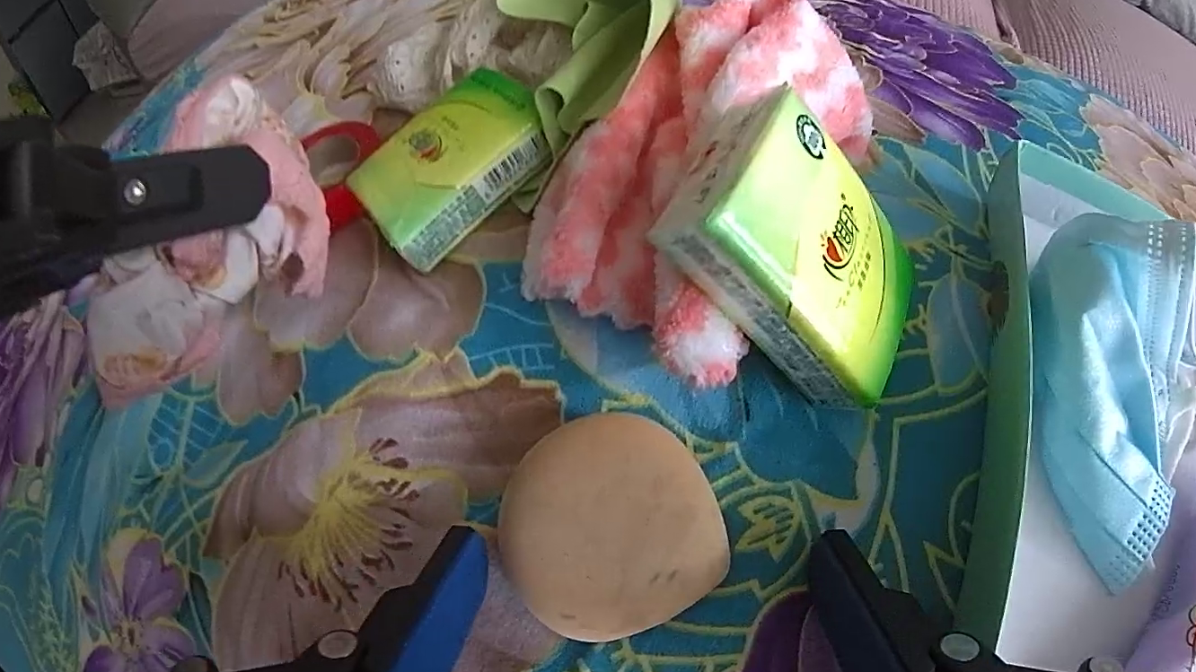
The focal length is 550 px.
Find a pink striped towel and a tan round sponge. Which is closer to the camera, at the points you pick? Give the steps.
Pink striped towel: at (783, 49), depth ≈ 13.0 cm
Tan round sponge: at (616, 535), depth ≈ 10.9 cm
Depths: 10.9 < 13.0
Closer: tan round sponge
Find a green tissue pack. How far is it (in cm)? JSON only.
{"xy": [452, 168], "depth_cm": 14.8}
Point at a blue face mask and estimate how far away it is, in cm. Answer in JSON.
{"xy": [1099, 345], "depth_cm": 9.9}
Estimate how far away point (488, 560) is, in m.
0.112
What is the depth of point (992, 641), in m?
0.082
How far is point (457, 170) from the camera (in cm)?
14.7
